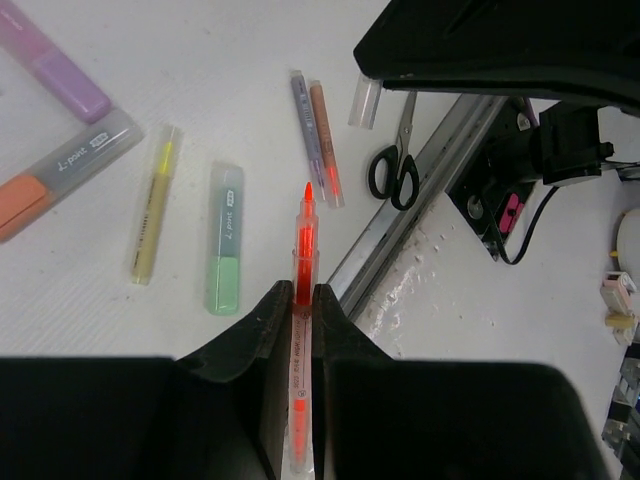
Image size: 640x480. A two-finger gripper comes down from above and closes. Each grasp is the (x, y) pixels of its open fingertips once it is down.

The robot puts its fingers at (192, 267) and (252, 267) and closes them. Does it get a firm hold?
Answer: Yes

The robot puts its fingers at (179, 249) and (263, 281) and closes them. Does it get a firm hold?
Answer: Yes

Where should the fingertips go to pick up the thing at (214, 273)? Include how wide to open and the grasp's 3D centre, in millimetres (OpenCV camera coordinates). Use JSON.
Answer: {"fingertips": [[197, 238], [252, 244]], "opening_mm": 45, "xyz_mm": [-71, -3, 309]}

